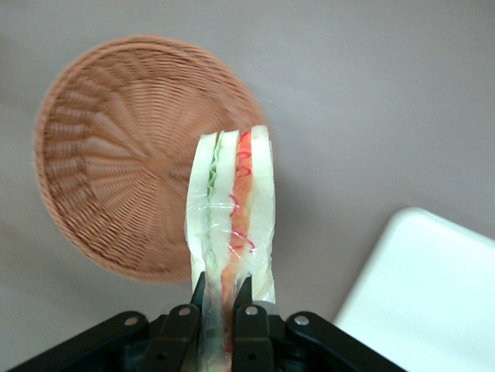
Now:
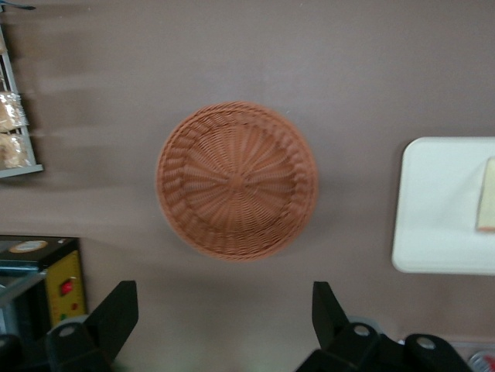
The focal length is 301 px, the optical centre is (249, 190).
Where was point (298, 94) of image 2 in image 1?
[291, 83]
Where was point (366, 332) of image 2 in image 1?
on the gripper
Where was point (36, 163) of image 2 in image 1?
out of view
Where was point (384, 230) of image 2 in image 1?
[327, 307]
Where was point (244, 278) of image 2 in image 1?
[124, 295]
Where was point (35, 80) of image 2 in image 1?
out of view
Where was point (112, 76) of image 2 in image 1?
out of view
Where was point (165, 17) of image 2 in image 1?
out of view
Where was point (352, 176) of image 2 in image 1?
[316, 221]
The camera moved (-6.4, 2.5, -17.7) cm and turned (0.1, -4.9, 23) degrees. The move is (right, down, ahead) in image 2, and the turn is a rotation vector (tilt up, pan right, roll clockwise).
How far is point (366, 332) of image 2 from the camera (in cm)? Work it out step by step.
Same point in image 1: it moves with the camera, so can't triangulate
Depth: about 10.2 cm
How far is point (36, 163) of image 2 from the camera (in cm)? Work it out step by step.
Same point in image 1: out of view, so can't triangulate
Depth: about 61.8 cm
